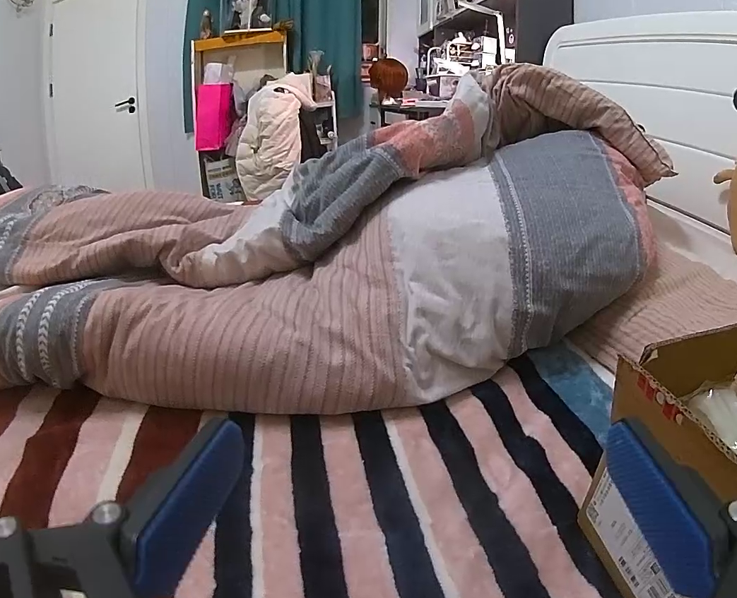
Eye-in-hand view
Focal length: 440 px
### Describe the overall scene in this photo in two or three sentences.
A bedroom is seen from just above a bed, where a bulky, rumpled quilt lies in front of a white headboard. An open cardboard box sits on the right, and two blue-padded gripper fingers reach in from the bottom corners. Behind the bed are a white door, a curtain, and a cluttered area with shelves and a desk.

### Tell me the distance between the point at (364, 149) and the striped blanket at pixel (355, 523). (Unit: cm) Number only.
48.8

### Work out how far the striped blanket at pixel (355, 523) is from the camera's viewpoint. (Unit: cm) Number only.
32.6

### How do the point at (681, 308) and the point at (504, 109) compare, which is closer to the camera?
point at (681, 308)

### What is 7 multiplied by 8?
7 multiplied by 8 is 56.

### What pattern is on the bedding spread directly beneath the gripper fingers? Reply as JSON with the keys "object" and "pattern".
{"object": "bedding beneath the gripper fingers", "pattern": "stripes"}

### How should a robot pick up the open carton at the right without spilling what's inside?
It should support the carton firmly and keep it upright and level while lifting slowly.

